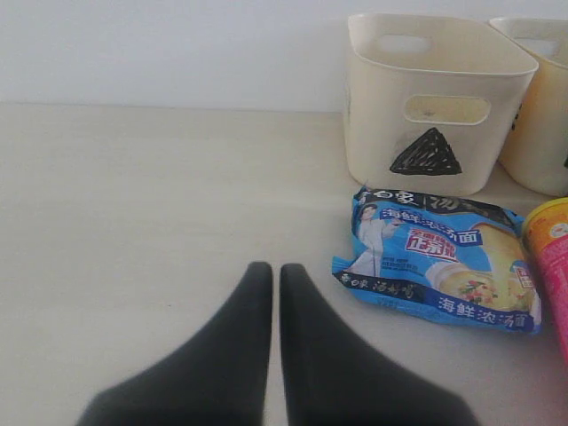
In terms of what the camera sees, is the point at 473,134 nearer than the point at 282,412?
No

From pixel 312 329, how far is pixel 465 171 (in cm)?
44.1

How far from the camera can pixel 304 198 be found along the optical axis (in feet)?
1.599

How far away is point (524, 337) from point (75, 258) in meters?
0.380

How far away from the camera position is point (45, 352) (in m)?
0.317

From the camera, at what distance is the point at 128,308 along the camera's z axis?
0.352 m

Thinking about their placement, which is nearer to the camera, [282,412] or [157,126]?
[282,412]

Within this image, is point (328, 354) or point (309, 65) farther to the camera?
point (309, 65)

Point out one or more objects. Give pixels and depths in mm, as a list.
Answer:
- blue-white packet [444, 266]: 323 mm

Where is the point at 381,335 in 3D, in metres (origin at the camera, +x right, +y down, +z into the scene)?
(0.076, 0.109, 0.338)

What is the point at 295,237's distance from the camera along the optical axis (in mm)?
432

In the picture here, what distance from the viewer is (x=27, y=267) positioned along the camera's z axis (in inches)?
15.22

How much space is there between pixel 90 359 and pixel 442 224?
281 mm

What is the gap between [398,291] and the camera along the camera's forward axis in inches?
12.58

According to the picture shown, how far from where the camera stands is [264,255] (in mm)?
409

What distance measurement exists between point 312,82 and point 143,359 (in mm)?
470

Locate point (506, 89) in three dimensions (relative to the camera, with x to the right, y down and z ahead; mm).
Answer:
(209, -97, 411)

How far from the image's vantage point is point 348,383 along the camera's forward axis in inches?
2.29
